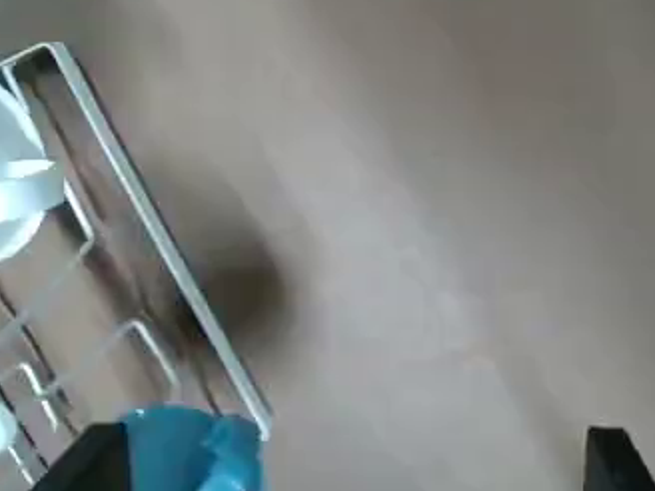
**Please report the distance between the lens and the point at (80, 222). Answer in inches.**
15.7 inches

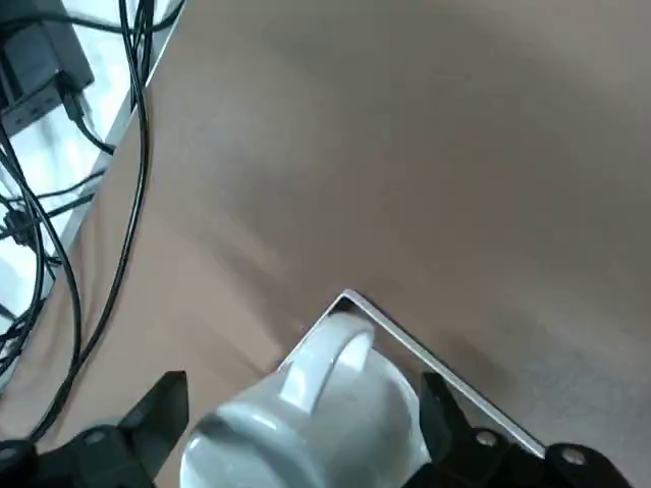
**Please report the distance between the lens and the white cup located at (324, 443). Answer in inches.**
5.4 inches

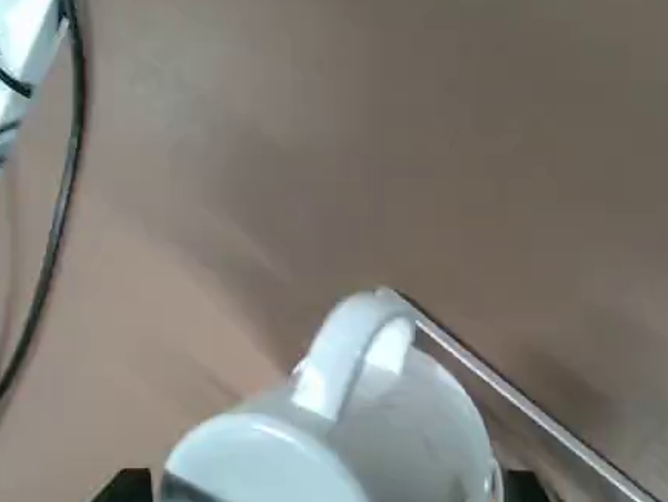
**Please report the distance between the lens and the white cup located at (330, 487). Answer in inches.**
5.3 inches

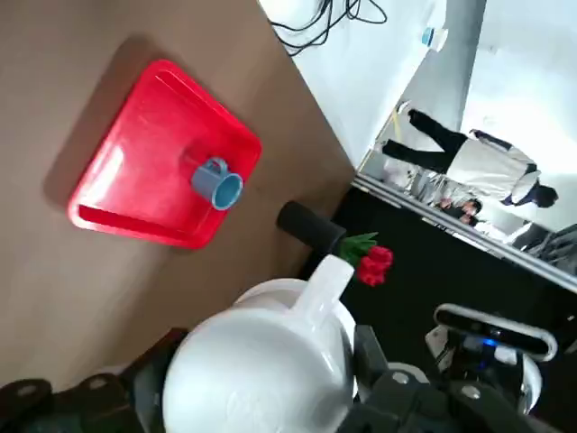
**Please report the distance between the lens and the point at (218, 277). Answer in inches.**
36.3 inches

